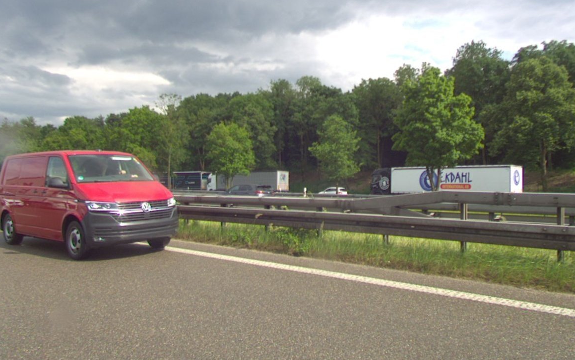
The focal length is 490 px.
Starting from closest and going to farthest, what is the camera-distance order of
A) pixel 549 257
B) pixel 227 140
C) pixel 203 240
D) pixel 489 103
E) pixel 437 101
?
pixel 549 257 → pixel 203 240 → pixel 437 101 → pixel 227 140 → pixel 489 103

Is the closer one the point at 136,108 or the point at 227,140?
the point at 227,140

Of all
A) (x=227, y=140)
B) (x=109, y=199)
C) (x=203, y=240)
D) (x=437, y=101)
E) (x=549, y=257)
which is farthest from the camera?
(x=227, y=140)

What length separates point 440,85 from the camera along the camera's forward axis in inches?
1477

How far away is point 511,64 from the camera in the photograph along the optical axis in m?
66.3

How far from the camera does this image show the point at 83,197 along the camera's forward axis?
27.2 feet

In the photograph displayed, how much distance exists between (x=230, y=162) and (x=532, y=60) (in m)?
34.3

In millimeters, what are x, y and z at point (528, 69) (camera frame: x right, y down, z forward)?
(25173, -11223, 52325)

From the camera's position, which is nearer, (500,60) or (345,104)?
(500,60)

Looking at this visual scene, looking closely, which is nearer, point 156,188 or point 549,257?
point 549,257

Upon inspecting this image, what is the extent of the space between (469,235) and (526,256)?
2.53ft

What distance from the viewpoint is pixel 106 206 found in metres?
8.17

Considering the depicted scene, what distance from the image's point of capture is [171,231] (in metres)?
8.76

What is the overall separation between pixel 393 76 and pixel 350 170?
38.2 meters

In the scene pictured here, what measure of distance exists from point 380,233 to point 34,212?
255 inches

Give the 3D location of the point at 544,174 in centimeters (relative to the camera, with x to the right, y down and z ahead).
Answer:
(2669, -56, 5228)

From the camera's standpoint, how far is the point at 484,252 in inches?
280

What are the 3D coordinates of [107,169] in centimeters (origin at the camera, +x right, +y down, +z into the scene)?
(-371, -22, 1008)

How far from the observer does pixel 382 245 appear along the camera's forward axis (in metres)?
7.98

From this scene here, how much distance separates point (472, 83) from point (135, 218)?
2632 inches

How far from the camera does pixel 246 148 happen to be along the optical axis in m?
57.2

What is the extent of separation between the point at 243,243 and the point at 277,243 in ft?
3.13

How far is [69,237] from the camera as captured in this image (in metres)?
8.56
